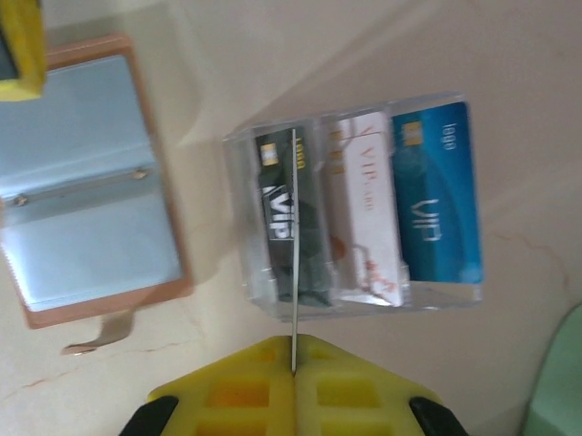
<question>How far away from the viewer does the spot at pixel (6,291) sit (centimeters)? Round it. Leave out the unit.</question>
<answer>23</answer>
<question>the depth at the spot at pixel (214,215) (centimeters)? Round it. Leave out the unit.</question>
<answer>23</answer>
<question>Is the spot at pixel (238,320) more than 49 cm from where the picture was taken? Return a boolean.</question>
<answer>false</answer>
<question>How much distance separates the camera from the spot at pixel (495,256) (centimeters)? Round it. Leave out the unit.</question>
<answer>24</answer>
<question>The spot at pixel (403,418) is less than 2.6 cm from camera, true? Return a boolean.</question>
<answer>false</answer>
